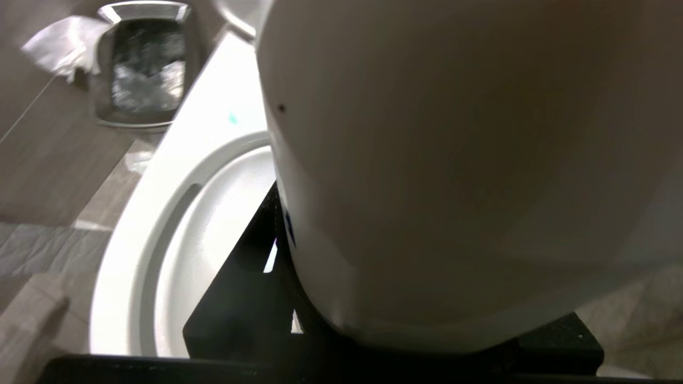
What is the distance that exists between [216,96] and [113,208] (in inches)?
22.70

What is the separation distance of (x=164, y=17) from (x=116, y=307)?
0.469m

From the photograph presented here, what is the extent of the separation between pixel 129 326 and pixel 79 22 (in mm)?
485

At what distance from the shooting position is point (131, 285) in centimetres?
40.2

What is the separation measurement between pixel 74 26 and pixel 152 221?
385mm

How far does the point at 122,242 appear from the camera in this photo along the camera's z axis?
0.406 meters

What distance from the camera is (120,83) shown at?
0.575 metres

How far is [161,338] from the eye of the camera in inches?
17.45

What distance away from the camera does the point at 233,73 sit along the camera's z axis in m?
0.436

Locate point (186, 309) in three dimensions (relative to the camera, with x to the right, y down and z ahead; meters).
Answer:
(-0.215, 0.163, 0.472)

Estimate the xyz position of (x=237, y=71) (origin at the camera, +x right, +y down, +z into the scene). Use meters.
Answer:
(-0.134, -0.153, 0.436)

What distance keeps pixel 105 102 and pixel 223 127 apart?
0.277 m

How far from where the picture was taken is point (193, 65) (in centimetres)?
56.9

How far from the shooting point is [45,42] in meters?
0.528

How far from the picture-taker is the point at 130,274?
1.320 ft

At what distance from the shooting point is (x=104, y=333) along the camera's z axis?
1.282 feet

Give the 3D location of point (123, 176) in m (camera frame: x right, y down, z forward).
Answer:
(-0.535, -0.037, 0.835)
